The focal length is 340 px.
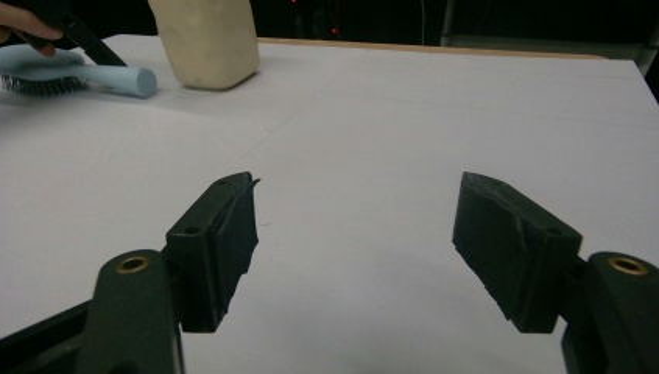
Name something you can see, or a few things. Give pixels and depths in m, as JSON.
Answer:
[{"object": "cup", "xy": [207, 39], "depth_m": 0.329}, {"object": "bristles", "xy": [33, 84], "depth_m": 0.387}]

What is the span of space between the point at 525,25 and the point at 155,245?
1.620 m

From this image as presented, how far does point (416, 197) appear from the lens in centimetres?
20.7

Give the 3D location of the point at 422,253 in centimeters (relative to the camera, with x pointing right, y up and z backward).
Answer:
(4.7, -3.4, -17.2)

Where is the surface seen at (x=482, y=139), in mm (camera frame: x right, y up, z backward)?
(114, 35, -253)

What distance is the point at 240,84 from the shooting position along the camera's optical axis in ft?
1.247

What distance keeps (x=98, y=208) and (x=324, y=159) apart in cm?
15.3

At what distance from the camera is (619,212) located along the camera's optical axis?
18.5 centimetres

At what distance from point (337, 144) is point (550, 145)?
153 millimetres

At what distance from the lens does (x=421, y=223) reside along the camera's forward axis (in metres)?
0.188

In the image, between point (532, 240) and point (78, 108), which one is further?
point (78, 108)

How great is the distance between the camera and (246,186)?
92mm

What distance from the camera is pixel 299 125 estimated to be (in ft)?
0.952

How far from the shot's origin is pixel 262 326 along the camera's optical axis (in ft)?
0.478

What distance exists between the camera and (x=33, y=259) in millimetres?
186

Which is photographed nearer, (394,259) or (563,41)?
(394,259)

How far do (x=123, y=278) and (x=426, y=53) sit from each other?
432 millimetres

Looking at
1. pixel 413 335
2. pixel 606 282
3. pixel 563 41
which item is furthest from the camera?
pixel 563 41
